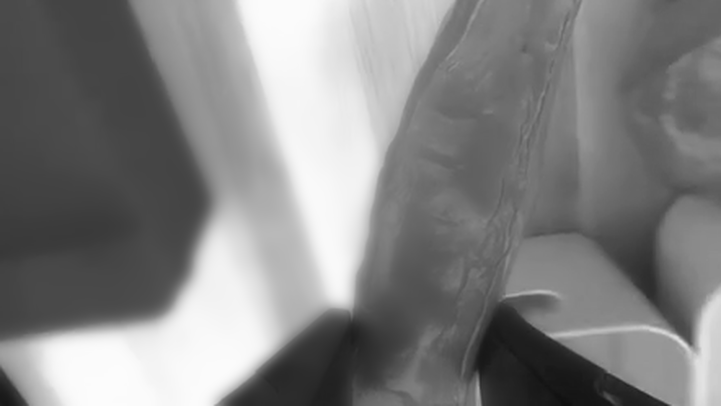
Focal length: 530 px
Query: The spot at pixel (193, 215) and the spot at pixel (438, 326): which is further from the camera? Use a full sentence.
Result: Of the spot at pixel (193, 215) and the spot at pixel (438, 326), the camera is farther from the spot at pixel (193, 215).
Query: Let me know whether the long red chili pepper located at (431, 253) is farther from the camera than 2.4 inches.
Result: Yes
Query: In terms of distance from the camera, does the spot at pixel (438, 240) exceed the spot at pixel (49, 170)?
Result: No
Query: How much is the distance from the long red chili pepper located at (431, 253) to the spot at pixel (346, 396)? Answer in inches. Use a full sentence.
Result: The straight-line distance between the long red chili pepper located at (431, 253) and the spot at pixel (346, 396) is 1.1 inches.
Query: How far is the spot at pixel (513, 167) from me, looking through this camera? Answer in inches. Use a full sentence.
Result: The camera depth at the spot at pixel (513, 167) is 3.5 inches.
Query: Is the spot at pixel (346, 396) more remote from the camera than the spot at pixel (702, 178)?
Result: No
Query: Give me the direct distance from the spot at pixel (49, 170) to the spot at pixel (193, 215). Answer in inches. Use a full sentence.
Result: A string stretched from the spot at pixel (49, 170) to the spot at pixel (193, 215) would measure 3.6 inches.
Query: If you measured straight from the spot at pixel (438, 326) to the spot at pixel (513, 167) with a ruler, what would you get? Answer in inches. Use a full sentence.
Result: The spot at pixel (513, 167) lies at a distance from the spot at pixel (438, 326) of about 1.2 inches.
